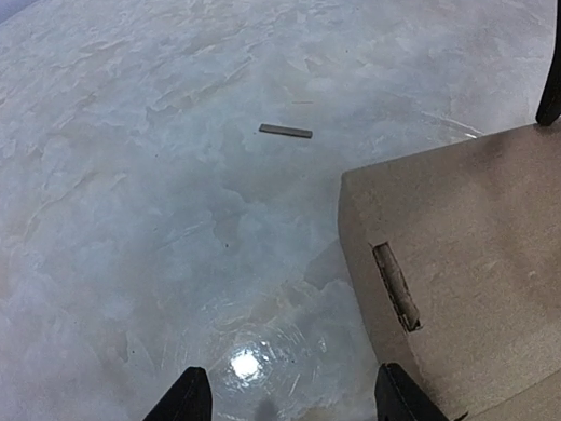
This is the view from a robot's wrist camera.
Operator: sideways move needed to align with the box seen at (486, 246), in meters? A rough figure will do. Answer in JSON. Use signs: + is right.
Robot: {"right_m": 0.07}
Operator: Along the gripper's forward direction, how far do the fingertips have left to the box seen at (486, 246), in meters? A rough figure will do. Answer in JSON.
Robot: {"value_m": 0.04}
